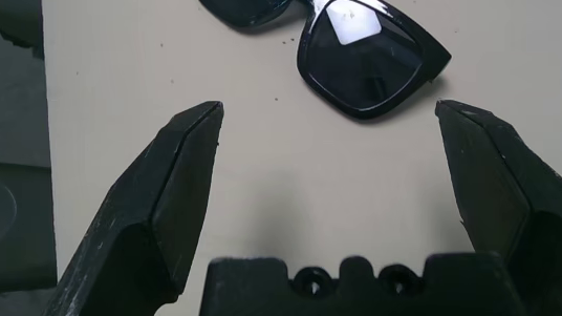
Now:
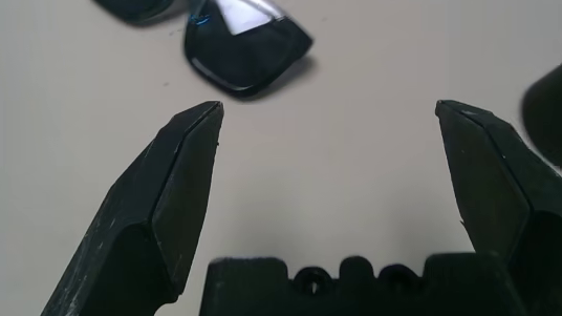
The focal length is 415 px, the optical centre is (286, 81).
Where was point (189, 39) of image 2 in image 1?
[304, 49]
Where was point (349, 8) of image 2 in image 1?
[487, 21]
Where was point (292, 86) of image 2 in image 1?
[419, 110]
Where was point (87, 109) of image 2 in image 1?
hidden
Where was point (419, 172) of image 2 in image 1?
out of view
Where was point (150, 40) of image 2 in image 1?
[261, 49]
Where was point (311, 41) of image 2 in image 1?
[447, 58]
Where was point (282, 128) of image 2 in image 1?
[408, 159]
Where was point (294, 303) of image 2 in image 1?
on the gripper
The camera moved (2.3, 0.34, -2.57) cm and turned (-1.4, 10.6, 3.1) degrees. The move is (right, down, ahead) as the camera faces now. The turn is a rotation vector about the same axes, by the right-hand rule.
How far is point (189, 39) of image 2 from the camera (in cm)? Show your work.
Same point in image 1: (304, 49)
Lens distortion: small
Without the rotation = (304, 49) rotated by (1.4, -10.6, -3.1) degrees = (225, 40)
Disparity in x = 225 - 189 = 36 px
Pixels from centre = 225 - 286 = -61 px
Depth = (focal length × move right - pixels from centre × move ahead) / disparity = (415 × 2.3 - (-61) × (-2.57)) / 36 = (954.5 - 156.77) / 36 = 797.73 / 36 = 22.2 cm
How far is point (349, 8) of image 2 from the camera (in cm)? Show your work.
Same point in image 1: (487, 21)
Lens distortion: small
Without the rotation = (487, 21) rotated by (1.4, -10.6, -3.1) degrees = (396, 7)
Disparity in x = 396 - 349 = 47 px
Pixels from centre = 396 - 286 = 110 px
Depth = (focal length × move right - pixels from centre × move ahead) / disparity = (415 × 2.3 - 110 × (-2.57)) / 47 = (954.5 - (-282.7)) / 47 = 1237.2 / 47 = 26.3 cm
